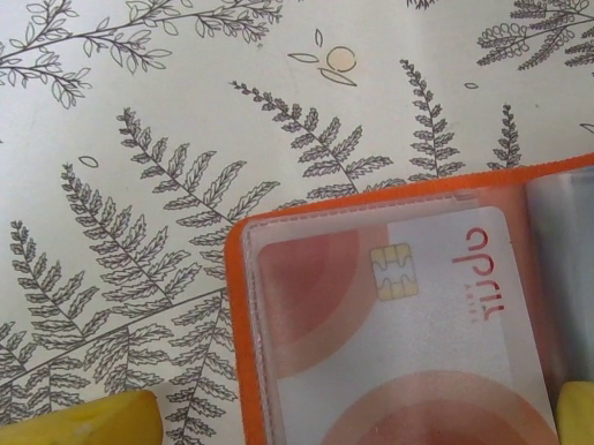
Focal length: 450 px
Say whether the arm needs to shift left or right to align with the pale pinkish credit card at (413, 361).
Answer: right
